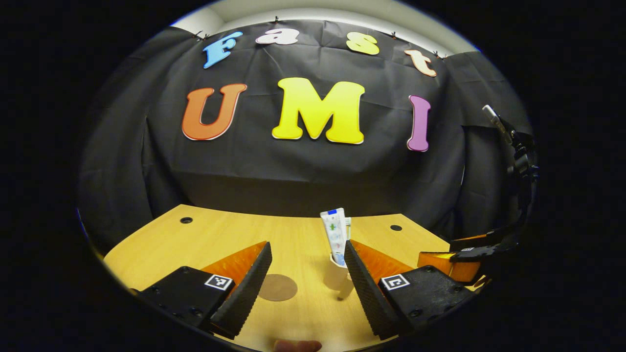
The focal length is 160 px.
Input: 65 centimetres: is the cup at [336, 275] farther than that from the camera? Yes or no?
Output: No
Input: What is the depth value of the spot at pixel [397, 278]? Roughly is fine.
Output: 7 centimetres
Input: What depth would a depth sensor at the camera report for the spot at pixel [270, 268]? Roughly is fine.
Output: 33 centimetres
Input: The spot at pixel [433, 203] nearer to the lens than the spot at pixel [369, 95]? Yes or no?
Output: No
